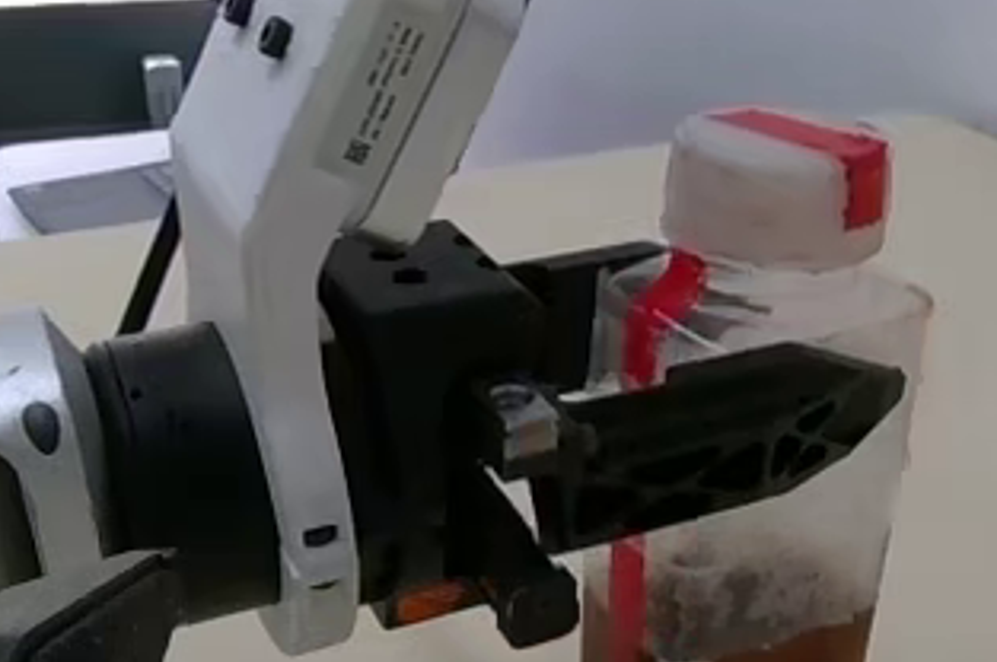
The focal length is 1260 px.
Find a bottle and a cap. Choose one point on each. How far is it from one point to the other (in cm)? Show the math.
Bottle: pixel (731, 622), depth ≈ 23.6 cm
Cap: pixel (766, 186), depth ≈ 20.2 cm
Difference across the image ≈ 7.4 cm
Depth difference = 23.6 - 20.2 = 3.4 cm
Distance = √(difference across the image² + depth difference²) = √(7.4² + 3.4²) = 8.1 cm
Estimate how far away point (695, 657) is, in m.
0.239
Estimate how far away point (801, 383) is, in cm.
20.3
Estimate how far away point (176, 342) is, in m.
0.201
